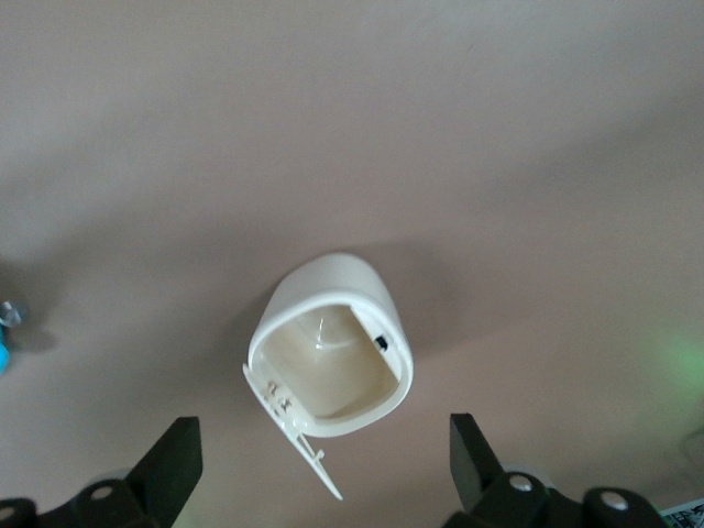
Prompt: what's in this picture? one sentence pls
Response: A white rounded container with its hinged lid open sits on a plain pale surface, with two black gripper fingers at the bottom edge and a bit of something blue at the left.

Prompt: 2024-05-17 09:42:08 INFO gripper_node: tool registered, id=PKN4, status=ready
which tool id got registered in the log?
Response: The registered tool id is PKN4.

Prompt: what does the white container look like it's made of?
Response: It looks like smooth, glossy plastic.

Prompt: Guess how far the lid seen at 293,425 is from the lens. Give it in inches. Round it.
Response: 15 inches.

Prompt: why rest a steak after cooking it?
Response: so it keeps more of its juices

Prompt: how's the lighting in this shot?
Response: dim, with soft shadows

